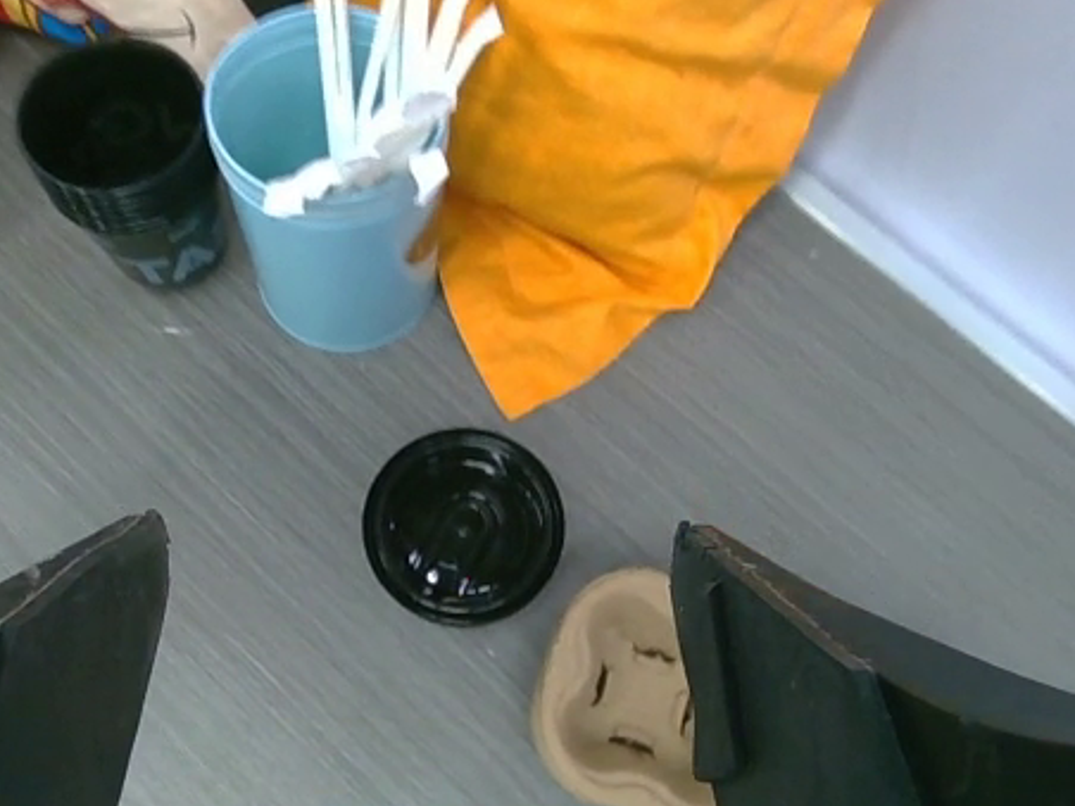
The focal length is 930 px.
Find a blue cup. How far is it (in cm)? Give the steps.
Location: (346, 267)
Edge pixels: (272, 15), (383, 344)
Apparent size = √((383 - 272)² + (344 - 15)²) = 347 px
Actual size ≈ 18.2 cm
Distance from the camera = focal length · actual size / apparent size = 930 · 18.2 / 347 = 48.8 cm
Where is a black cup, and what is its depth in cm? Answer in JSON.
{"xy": [108, 117], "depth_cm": 48.1}
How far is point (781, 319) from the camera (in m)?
0.55
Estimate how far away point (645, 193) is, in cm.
48.1
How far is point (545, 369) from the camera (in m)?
0.53
